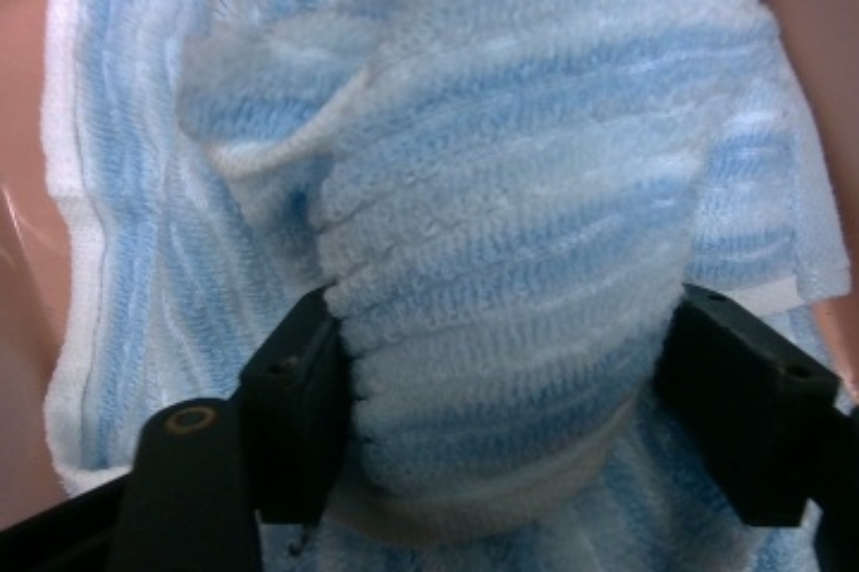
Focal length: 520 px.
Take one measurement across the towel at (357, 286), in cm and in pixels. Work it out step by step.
Physical size ≈ 14.9 cm
Opposite edges: (75, 286), (848, 286)
Size in pixels = 848 - 75 = 773 px
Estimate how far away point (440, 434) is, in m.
0.081
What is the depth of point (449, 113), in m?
0.076
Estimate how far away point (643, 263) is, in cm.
8.1
